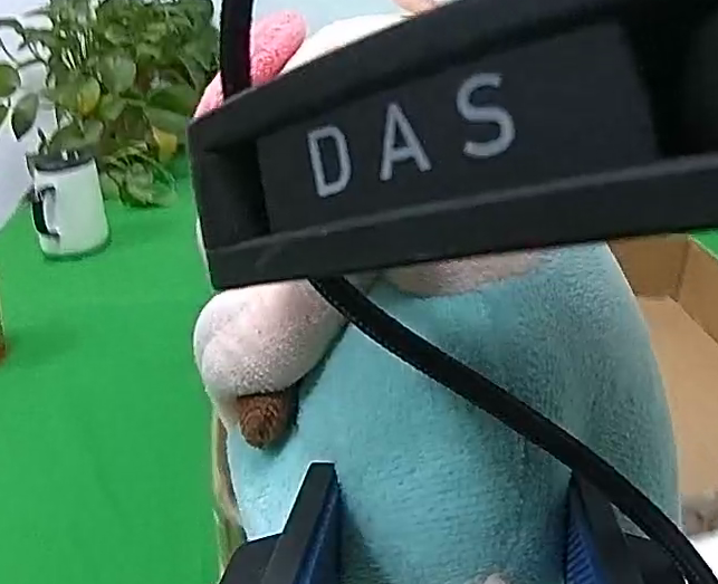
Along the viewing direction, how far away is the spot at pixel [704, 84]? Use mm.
Roughly 46 mm.
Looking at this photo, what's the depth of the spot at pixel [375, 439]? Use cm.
11.8 cm, roughly.
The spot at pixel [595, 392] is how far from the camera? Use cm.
Looks like 11.6 cm.
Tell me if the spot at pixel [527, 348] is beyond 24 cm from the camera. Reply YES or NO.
NO
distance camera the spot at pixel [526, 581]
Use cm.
Estimated at 11.0 cm.
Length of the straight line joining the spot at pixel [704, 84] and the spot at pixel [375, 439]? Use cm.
Around 8.7 cm.
